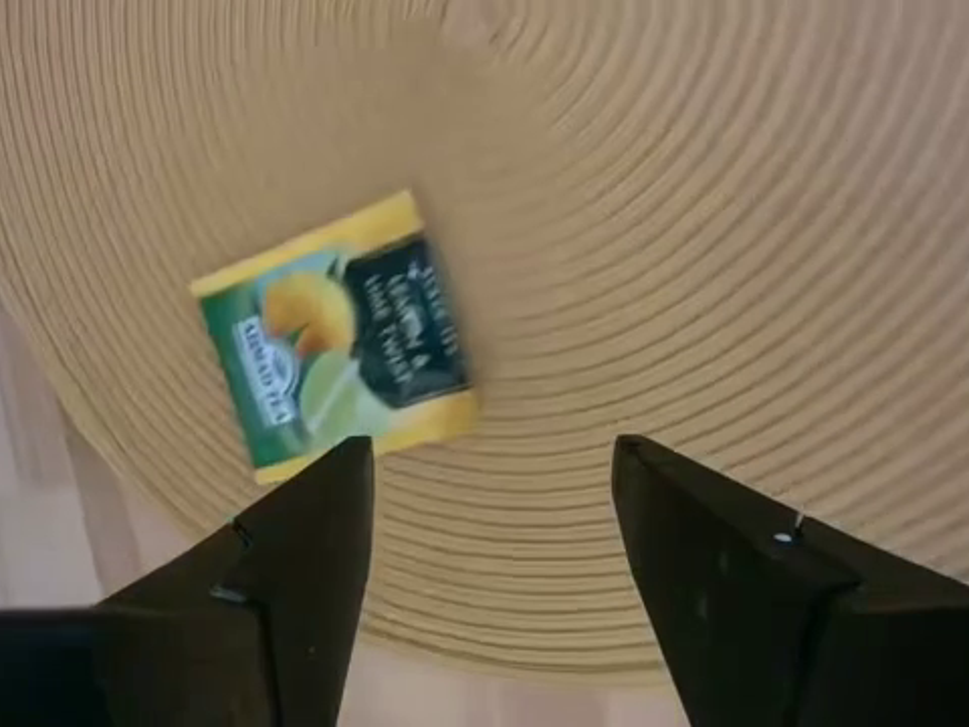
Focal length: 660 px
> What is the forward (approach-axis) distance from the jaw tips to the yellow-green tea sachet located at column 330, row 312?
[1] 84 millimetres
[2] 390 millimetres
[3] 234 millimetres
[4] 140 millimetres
[1]
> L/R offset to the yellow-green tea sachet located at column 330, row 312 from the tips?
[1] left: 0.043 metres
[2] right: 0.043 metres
[1]
